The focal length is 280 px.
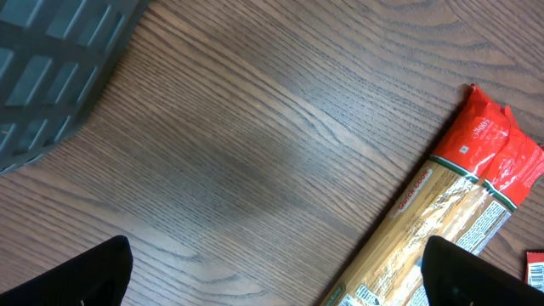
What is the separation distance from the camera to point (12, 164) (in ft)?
0.571

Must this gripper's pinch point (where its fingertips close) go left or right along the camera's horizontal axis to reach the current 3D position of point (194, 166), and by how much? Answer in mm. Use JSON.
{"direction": "left", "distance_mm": 65}

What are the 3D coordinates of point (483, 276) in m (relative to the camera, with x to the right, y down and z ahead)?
(0.052, 0.030, 0.067)

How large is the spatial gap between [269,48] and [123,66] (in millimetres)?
116

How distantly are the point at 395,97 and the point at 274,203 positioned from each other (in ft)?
0.448

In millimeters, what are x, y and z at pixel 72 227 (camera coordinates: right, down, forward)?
(-171, 63, 233)

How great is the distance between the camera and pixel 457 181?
218 mm

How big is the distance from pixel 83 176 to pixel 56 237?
0.197ft

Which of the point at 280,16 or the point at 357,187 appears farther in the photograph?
the point at 357,187

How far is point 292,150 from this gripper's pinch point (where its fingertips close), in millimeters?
144

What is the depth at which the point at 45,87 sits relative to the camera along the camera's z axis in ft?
0.541

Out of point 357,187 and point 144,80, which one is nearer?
point 144,80

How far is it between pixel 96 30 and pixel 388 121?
0.228 metres

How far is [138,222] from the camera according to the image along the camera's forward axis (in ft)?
0.771

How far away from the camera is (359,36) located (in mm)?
223

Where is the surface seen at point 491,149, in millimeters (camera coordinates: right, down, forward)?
(173, -4, 216)

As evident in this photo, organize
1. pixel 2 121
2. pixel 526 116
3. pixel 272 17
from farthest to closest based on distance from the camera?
pixel 526 116, pixel 272 17, pixel 2 121

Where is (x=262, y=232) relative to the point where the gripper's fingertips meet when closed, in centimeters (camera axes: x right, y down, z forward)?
(-0.9, 3.5, 14.8)

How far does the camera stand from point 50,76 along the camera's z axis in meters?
0.165

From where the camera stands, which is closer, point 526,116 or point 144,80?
point 144,80

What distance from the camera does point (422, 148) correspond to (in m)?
0.240

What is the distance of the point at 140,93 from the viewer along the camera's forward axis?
0.723ft

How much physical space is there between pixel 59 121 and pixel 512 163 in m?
0.347

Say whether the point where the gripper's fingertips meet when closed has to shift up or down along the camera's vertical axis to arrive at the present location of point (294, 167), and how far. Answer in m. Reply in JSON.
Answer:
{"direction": "up", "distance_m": 0.023}

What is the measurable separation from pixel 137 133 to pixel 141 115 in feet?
0.049

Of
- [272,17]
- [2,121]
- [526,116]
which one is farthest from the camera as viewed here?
[526,116]

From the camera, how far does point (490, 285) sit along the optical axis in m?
0.065
